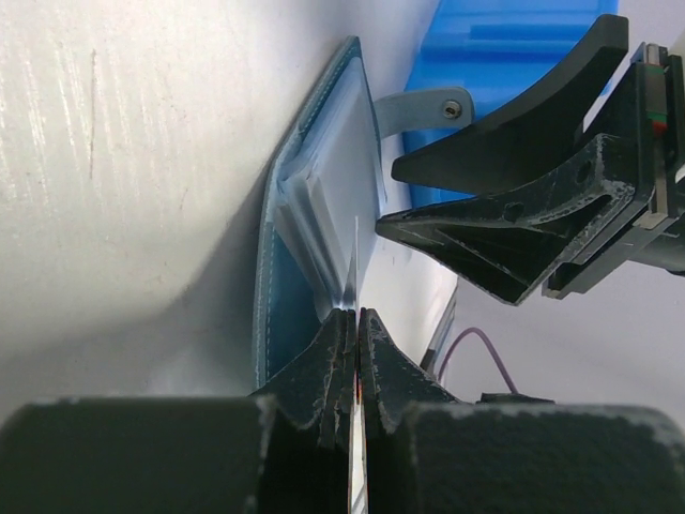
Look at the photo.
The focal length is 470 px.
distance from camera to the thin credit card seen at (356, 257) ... 9 inches
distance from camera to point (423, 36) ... 12 inches
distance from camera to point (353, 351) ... 4 inches
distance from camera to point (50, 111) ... 3 inches
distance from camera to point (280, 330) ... 6 inches
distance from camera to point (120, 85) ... 4 inches
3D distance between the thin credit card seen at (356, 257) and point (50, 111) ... 6 inches
